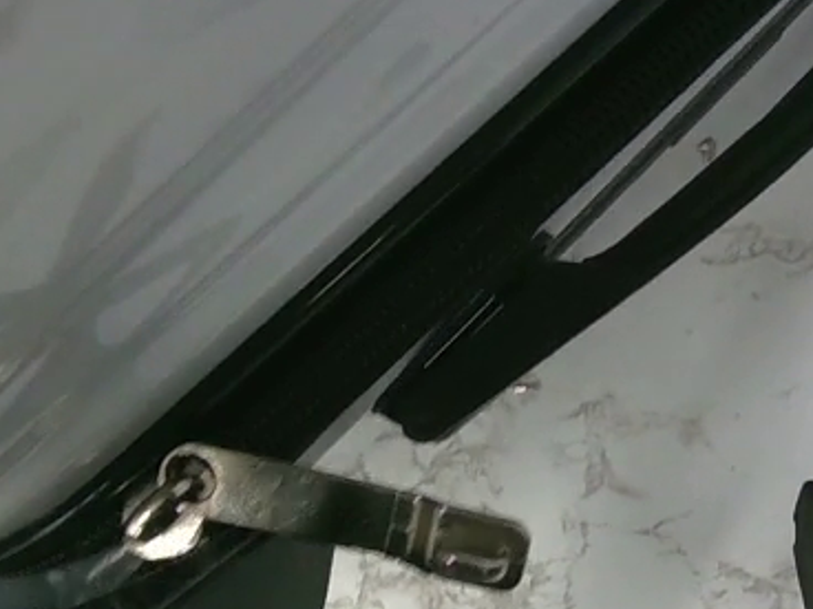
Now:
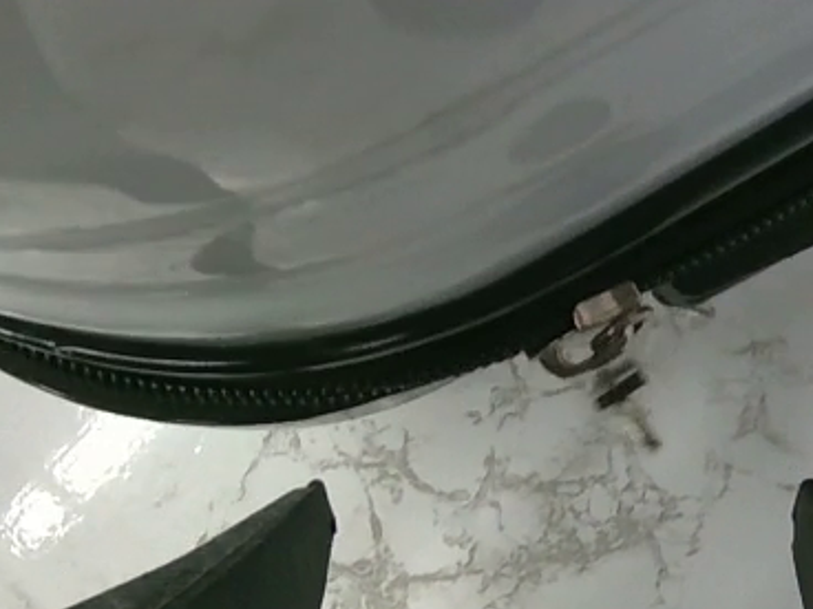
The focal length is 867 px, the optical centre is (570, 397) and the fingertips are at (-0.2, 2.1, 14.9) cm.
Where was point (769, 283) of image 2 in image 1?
[578, 352]
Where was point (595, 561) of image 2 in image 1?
out of view
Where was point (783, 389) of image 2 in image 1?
[620, 441]
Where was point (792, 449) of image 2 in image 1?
[640, 495]
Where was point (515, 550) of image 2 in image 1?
out of view
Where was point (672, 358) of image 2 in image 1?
[510, 434]
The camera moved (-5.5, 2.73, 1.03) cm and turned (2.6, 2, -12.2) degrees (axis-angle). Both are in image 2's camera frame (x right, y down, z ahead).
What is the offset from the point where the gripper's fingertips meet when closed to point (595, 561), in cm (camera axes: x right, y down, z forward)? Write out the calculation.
Match in image 1: out of view, so can't triangulate
Depth by eye ≈ 22.8 cm
Right of the camera = (x - centre x) · depth / focal length = (595 - 570) · 22.8 / 867 = 0.7 cm
Down from the camera = (y - centre y) · depth / focal length = (561 - 397) · 22.8 / 867 = 4.3 cm
From the fingertips = (right, down, depth) - fingertips = (0.7, 4.3, 22.8) - (-0.2, 2.1, 14.9) = (0.9, 2.2, 7.9) cm
Would the fingertips close on that exact spot? no
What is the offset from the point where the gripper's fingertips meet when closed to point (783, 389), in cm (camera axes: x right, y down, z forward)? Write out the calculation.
Match in image 1: (620, 441)
Lens distortion: small
With the camera's turn undone = (620, 441) rotated by (-2.6, -2, 12.2) degrees = (575, 487)
Shift in x = 575 - 783 = -208 px
Pixels from centre = 575 - 570 = 5 px
Depth = (focal length · move right - pixels from centre · move ahead) / shift = (867 · (-5.5) - 5 · 1.03) / (-208) = (-4768.5 - 5.15) / (-208) = -4773.65 / (-208) = 23.0 cm
Right of the camera = (x - centre x) · depth / focal length = (783 - 570) · 23.0 / 867 = 5.7 cm
Down from the camera = (y - centre y) · depth / focal length = (389 - 397) · 23.0 / 867 = -0.2 cm
From the fingertips = (right, down, depth) - fingertips = (5.7, -0.2, 23.0) - (-0.2, 2.1, 14.9) = (5.9, -2.3, 8.1) cm
Would the fingertips close on that exact spot? no
